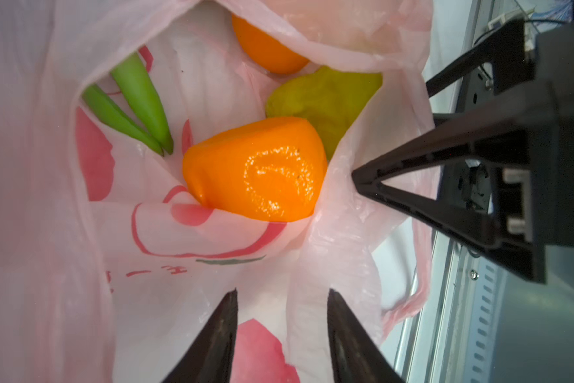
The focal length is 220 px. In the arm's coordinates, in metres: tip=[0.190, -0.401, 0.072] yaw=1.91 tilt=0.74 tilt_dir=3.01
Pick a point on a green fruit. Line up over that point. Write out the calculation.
Green fruit: pixel (300, 99)
Where the gripper would land: (250, 276)
Error right in the picture ~ 0.024 m
Error up in the picture ~ 0.110 m
Picture right, in the arm's axes = (cos(yaw), sin(yaw)) = (cos(1.91), sin(1.91)) = (-0.333, 0.943)
Picture up, in the arm's axes = (-sin(yaw), cos(yaw)) = (-0.943, -0.333)
Move = error right * picture right + error up * picture up = 0.024 * (-0.333, 0.943) + 0.110 * (-0.943, -0.333) = (-0.112, -0.014) m
Goal = tip + move = (0.190, -0.401) + (-0.112, -0.014) = (0.078, -0.415) m
Distance to move = sqrt((-0.112)**2 + (-0.014)**2) = 0.113 m
Lined up before the move (within 0.02 m)? 0.113 >= 0.02, so no
